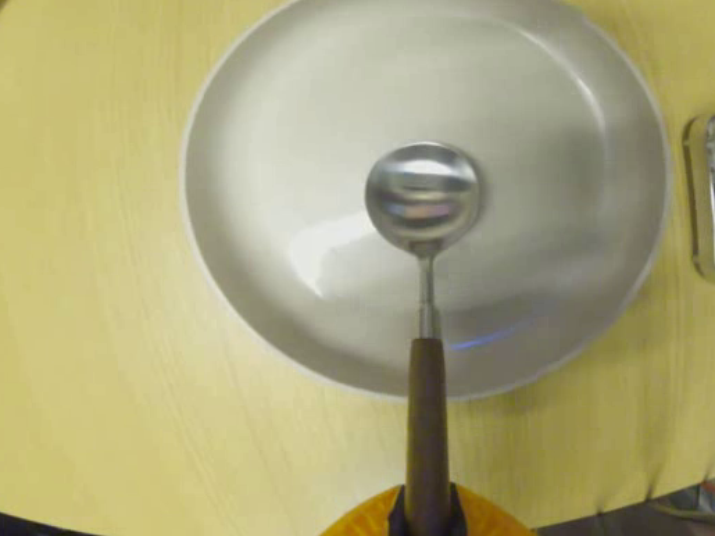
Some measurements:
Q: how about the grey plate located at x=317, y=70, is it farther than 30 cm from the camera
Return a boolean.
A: false
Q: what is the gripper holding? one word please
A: spoon
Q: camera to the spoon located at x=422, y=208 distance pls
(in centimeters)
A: ~18.9 cm
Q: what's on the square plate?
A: the plate is round, with a spoon over it
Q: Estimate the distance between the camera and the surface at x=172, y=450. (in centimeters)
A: ~23.8 cm
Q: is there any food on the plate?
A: no, there's no food on it.
